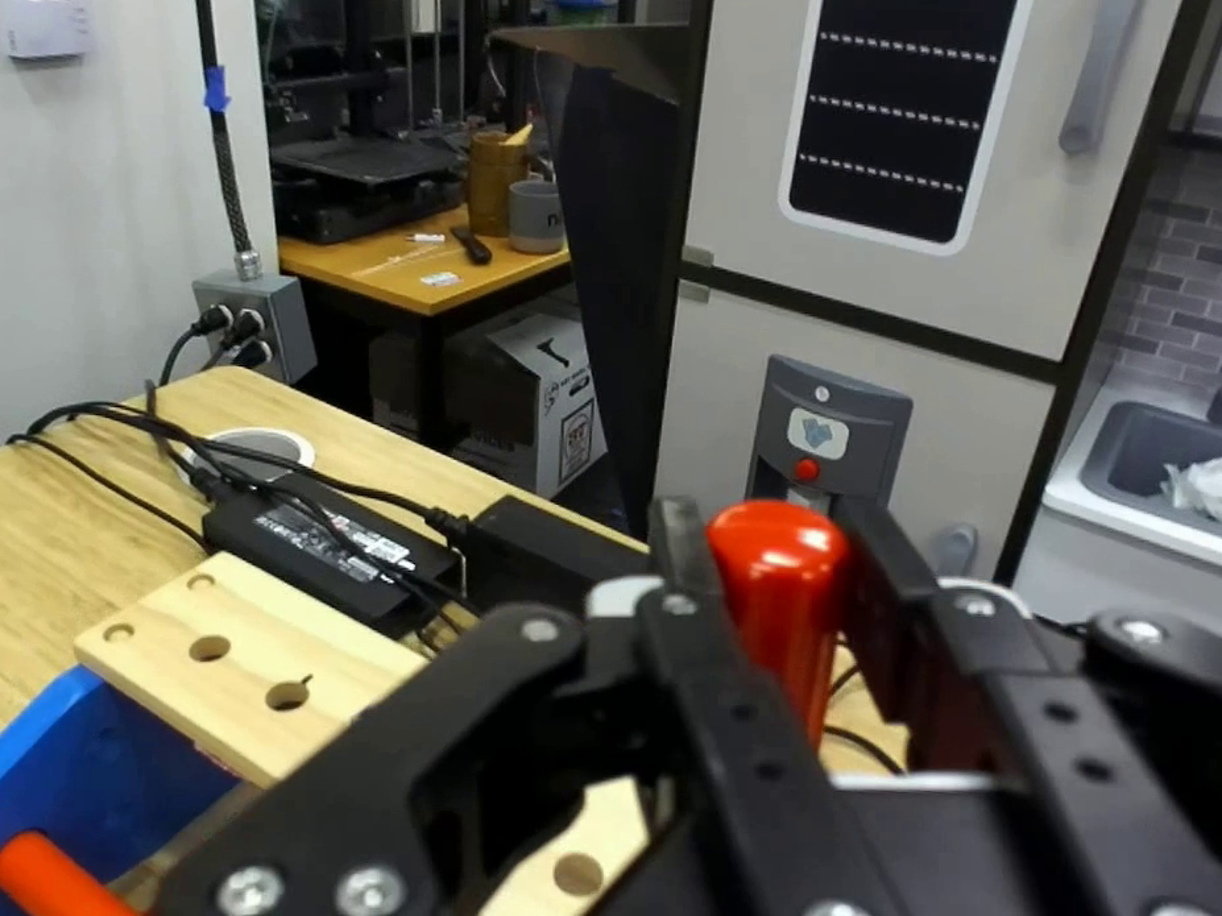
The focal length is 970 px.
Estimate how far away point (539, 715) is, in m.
0.114
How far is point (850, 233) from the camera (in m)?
0.644
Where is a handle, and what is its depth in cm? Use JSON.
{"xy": [1090, 83], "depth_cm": 52.1}
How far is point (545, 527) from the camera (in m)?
0.541
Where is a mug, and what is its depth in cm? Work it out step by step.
Pixel: (533, 195)
Endpoints: (534, 179), (537, 253)
Apparent size = sqrt((537 - 534)**2 + (253 - 179)**2) = 74 px
Physical size ~ 10.4 cm
Depth = focal length * physical size / apparent size = 970 * 10.4 / 74 = 136.3 cm
